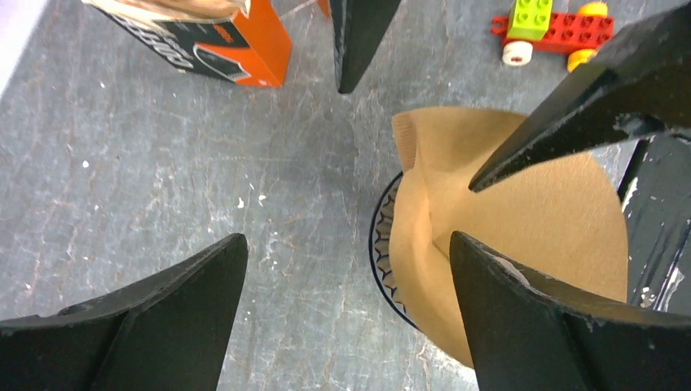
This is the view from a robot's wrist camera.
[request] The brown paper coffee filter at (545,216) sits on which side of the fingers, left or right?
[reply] Right
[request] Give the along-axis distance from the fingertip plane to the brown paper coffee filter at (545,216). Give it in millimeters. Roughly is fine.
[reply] 8 millimeters
